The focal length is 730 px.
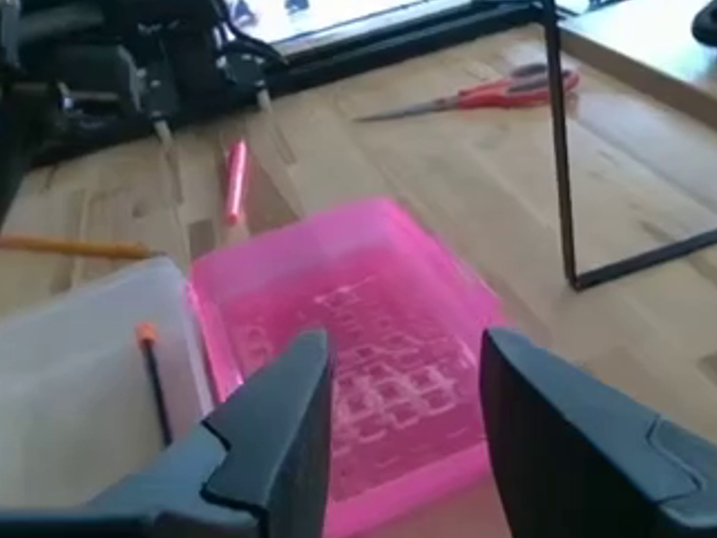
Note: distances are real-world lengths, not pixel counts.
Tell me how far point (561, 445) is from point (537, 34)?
74.9cm

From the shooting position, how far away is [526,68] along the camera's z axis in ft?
2.174

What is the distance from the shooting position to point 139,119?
72.6 centimetres

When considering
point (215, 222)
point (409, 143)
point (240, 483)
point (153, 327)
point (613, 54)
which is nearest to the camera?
point (240, 483)

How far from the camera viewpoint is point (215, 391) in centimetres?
34.5

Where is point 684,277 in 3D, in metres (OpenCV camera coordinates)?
(0.174, 0.004, 0.388)

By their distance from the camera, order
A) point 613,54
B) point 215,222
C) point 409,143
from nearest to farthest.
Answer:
point 613,54, point 215,222, point 409,143

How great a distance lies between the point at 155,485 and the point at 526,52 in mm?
723

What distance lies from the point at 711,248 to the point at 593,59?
16.1 centimetres

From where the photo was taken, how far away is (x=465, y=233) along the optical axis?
0.468 metres

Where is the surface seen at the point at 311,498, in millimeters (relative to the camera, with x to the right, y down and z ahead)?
(-5, 26, 83)

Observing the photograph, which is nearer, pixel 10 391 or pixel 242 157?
pixel 10 391

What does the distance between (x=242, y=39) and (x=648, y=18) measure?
52.6 cm

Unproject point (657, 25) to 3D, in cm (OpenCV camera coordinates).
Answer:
(12.2, -9.9, 29.1)

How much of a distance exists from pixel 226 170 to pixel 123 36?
0.192 m

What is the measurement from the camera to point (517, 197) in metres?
0.491

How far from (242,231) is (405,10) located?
467 mm

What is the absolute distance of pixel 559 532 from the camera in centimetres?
7.7

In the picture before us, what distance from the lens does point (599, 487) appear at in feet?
0.223

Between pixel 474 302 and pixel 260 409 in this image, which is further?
pixel 474 302

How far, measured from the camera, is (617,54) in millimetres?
280

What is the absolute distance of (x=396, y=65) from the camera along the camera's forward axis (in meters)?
0.763

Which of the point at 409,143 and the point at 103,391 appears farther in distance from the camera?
the point at 409,143
